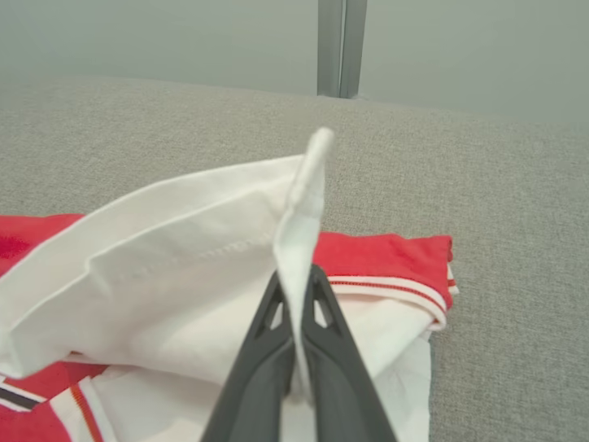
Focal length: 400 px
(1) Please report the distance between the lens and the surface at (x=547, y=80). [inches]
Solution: That's 22.2 in.
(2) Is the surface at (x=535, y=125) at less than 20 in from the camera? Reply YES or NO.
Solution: YES.
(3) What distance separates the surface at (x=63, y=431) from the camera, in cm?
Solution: Maybe 13.5 cm.
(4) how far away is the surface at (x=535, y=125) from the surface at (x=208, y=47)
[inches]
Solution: They're about 19.9 in apart.
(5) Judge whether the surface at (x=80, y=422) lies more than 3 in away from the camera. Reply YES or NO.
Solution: YES.
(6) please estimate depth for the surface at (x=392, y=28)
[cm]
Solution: It's roughly 58.2 cm from the lens.
